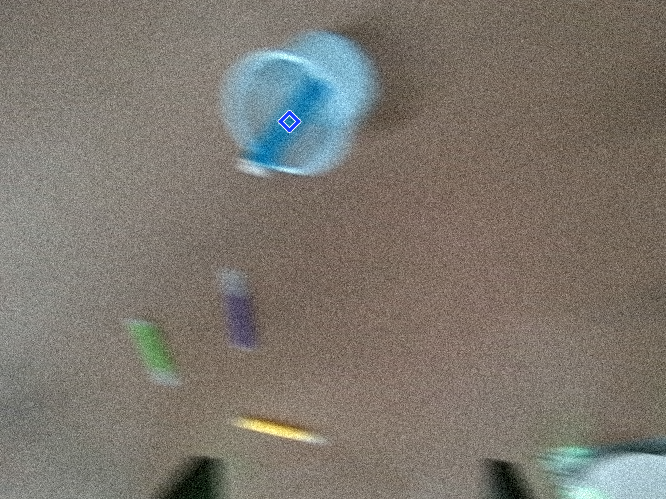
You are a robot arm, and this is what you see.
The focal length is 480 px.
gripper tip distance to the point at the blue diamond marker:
29.9 centimetres
